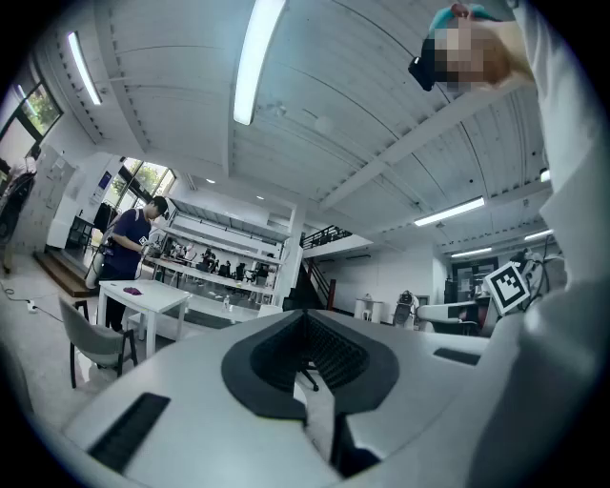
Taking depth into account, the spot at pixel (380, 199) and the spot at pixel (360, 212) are 2.0 ft apart.
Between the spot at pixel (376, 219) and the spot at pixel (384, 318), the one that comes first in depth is the spot at pixel (376, 219).
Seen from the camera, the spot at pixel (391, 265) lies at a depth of 14.2 ft.
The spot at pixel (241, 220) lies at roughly 6.1 ft from the camera.
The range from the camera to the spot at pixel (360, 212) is 9.9 ft.
